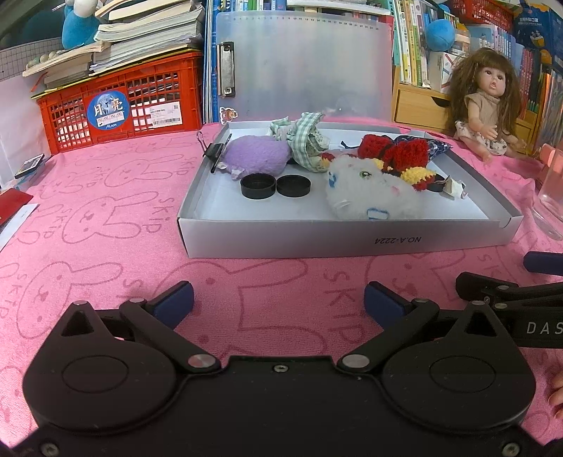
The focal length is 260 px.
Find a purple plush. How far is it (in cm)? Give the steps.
Pixel: (249, 154)
Edge pixels: (220, 159), (290, 153)
Size in pixels = sqrt((290 - 220)^2 + (159 - 153)^2) = 70 px
Physical size: about 7.3 cm
Distance from the camera = focal length * physical size / size in pixels = 260 * 7.3 / 70 = 27.1 cm
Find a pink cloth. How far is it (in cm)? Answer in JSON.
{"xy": [100, 240], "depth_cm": 19.1}
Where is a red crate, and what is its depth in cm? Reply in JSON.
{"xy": [172, 78], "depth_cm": 37.5}
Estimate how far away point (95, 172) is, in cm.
30.3
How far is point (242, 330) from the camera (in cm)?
13.6
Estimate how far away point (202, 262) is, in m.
0.18
